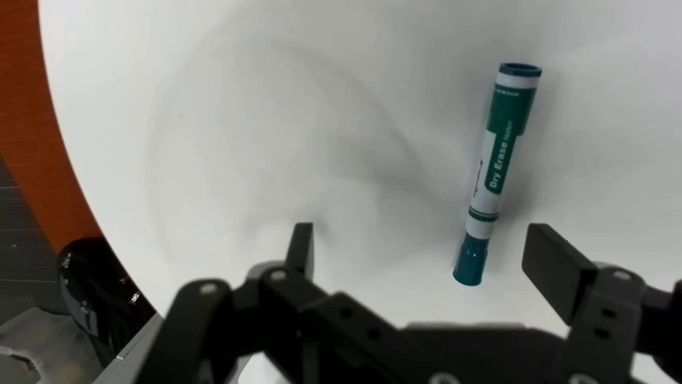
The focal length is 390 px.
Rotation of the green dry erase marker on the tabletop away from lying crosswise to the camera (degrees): 87
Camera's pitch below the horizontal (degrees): 59
